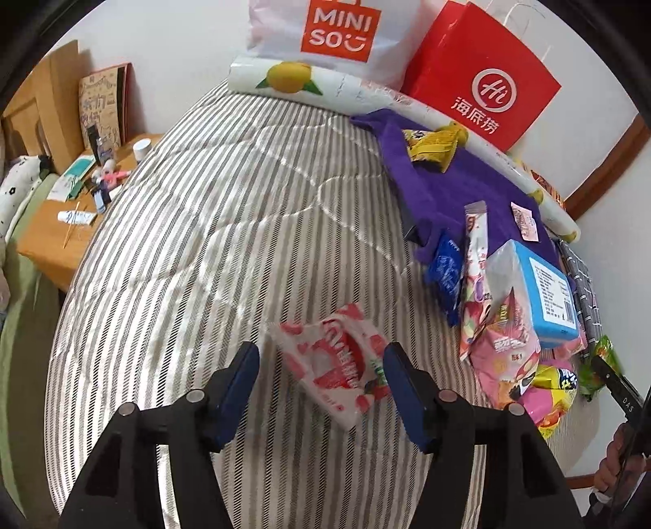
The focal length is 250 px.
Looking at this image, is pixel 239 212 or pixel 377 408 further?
pixel 239 212

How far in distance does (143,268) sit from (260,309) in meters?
0.086

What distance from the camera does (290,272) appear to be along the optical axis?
0.166m

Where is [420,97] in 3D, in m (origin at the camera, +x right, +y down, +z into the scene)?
(0.154, -0.290, 0.289)

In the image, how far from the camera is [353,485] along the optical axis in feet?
0.372

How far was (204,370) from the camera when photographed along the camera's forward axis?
0.398 feet

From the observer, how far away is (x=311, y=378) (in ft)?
0.456

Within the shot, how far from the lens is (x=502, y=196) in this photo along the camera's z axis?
337 mm

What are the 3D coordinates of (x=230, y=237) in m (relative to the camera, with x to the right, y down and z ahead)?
(-0.064, -0.032, 0.166)

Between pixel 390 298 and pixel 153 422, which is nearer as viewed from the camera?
pixel 153 422

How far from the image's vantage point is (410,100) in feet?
0.846

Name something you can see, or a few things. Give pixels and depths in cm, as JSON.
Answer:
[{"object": "red-and-white strawberry-print packet", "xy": [337, 366], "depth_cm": 14.7}, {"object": "striped bed", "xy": [195, 227], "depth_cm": 16.1}]

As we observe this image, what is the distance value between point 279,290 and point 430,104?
37.8 centimetres

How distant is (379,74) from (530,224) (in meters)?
0.340

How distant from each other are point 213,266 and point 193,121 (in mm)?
196

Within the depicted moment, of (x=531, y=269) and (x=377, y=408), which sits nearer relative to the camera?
(x=377, y=408)

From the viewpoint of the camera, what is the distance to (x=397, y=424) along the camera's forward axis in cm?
13.9

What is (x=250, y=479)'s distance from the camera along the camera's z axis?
10.2cm
